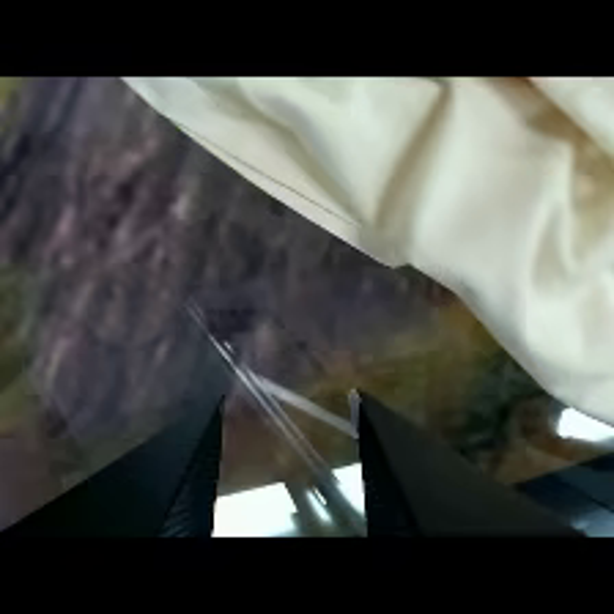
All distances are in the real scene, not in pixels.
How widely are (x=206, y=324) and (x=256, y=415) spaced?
5.3cm

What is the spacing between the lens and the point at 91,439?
0.28 metres

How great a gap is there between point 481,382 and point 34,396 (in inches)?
8.91

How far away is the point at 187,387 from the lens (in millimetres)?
289

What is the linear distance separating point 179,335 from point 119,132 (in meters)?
0.09

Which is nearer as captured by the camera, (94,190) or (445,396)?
(94,190)

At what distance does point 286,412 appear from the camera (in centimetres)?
31.4

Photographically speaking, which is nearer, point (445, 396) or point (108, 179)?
point (108, 179)

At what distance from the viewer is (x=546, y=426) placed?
15.29 inches

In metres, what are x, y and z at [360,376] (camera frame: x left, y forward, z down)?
(-0.037, 0.324, 0.029)

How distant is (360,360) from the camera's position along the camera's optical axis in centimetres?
32.0

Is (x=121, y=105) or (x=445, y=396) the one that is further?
(x=445, y=396)

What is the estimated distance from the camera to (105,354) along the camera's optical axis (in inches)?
10.62

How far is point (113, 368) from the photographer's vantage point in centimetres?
27.3

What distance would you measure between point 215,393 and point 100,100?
0.13m

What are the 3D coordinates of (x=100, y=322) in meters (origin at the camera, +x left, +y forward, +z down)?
(0.075, 0.265, 0.002)

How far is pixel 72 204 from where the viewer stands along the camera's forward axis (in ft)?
0.81

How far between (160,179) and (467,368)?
0.19 m

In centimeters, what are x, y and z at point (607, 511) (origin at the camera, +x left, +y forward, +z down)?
(-21.5, 44.1, 13.0)

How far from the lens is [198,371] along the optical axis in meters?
0.29

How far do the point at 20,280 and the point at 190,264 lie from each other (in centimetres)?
6.5
